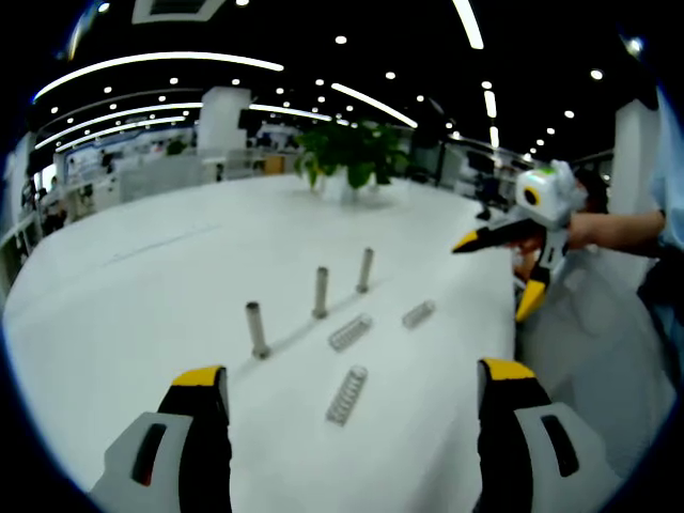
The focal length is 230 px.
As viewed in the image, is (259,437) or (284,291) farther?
(284,291)

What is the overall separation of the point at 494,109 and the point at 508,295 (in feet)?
17.548

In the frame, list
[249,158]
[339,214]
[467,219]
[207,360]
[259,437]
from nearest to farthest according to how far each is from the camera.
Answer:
[259,437] < [207,360] < [339,214] < [467,219] < [249,158]

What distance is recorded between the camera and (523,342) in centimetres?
22.7

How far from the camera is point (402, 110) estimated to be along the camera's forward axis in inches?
183.83

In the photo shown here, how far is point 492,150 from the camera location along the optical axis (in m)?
4.311

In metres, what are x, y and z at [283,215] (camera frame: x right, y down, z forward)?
(-0.161, -0.115, 0.540)

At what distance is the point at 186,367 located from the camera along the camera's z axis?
0.484 feet

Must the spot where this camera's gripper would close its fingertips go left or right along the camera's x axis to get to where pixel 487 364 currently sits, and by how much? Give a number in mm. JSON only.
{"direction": "right", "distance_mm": 64}

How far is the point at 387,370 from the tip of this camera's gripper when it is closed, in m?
0.088

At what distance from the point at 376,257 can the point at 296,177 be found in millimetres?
951

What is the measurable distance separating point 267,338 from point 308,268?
5.68 inches

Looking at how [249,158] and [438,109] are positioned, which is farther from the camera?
[249,158]

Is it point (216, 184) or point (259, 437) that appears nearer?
point (259, 437)

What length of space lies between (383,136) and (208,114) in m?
4.868

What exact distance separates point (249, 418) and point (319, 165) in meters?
0.675

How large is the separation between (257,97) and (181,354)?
6011mm

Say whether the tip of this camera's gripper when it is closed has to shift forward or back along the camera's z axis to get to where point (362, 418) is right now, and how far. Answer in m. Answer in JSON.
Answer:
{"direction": "forward", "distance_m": 0.027}

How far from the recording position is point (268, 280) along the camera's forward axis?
0.950 ft

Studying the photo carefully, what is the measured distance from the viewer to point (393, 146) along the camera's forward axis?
2.062 ft

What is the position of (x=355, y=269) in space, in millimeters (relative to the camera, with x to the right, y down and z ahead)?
(10, 13, 346)

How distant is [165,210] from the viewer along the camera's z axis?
512 millimetres

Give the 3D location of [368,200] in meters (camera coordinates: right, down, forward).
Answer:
(0.073, -0.228, 0.823)

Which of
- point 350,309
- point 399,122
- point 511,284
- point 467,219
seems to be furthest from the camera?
point 399,122

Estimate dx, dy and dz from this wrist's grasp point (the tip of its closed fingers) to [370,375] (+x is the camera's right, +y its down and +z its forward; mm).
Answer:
(16, 42, 66)

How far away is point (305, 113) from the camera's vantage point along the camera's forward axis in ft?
16.639

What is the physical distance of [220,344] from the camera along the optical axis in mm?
182
